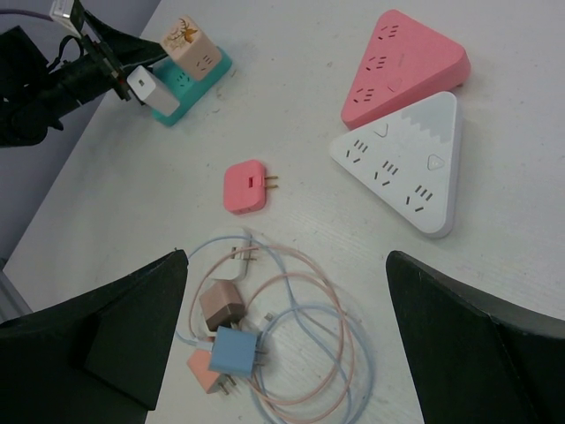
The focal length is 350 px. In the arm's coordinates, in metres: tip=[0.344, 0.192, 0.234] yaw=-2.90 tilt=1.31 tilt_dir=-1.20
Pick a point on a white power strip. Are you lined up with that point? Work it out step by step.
White power strip: at (403, 155)
Where the gripper would land if lowered straight down: (389, 317)
Offset right in the image ≈ 0.038 m
Offset up in the image ≈ 0.144 m
Image right, in the arm's axes = (cos(yaw), sin(yaw)) = (cos(-2.90), sin(-2.90)) = (-0.971, -0.239)
Image up, in the arm's axes = (-sin(yaw), cos(yaw)) = (0.239, -0.971)
Move = offset right * image right + offset up * image up = 0.038 * (-0.971, -0.239) + 0.144 * (0.239, -0.971) = (-0.002, -0.149) m
Goal = tip + move = (0.344, 0.192) + (-0.002, -0.149) = (0.342, 0.043) m
Distance to move = sqrt((-0.002)^2 + (-0.149)^2) = 0.149 m
Lined up (within 0.02 m)? 0.149 >= 0.02, so no
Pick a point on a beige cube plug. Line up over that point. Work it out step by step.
Beige cube plug: at (187, 44)
Where the gripper would land if lowered straight down: (389, 317)
Offset right in the image ≈ -0.213 m
Offset up in the image ≈ 0.364 m
Image right, in the arm's axes = (cos(yaw), sin(yaw)) = (cos(-2.90), sin(-2.90)) = (-0.971, -0.239)
Image up, in the arm's axes = (-sin(yaw), cos(yaw)) = (0.239, -0.971)
Move = offset right * image right + offset up * image up = -0.213 * (-0.971, -0.239) + 0.364 * (0.239, -0.971) = (0.294, -0.303) m
Goal = tip + move = (0.344, 0.192) + (0.294, -0.303) = (0.638, -0.111) m
Distance to move = sqrt(0.294^2 + (-0.303)^2) = 0.422 m
Lined up to begin with (within 0.02 m)? 0.422 >= 0.02, so no
